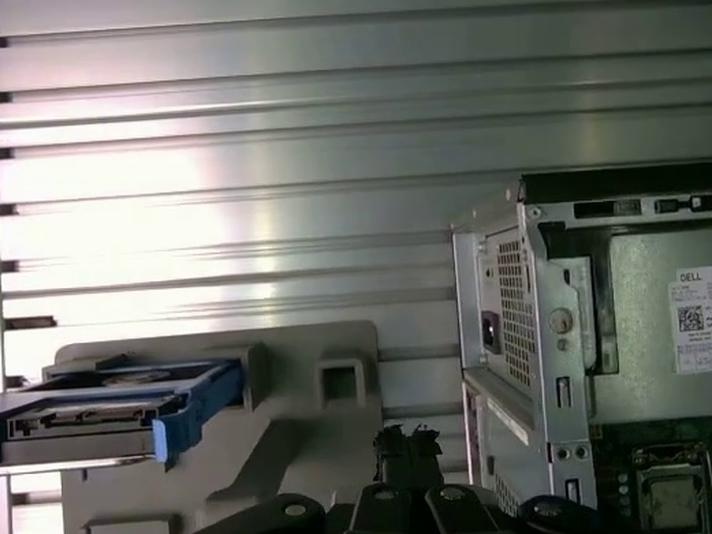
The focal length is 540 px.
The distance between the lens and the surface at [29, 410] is 235mm.
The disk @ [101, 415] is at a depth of 223mm.
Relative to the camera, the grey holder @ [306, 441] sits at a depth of 368mm.
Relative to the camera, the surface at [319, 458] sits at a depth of 367mm.
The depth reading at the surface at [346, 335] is 370mm.
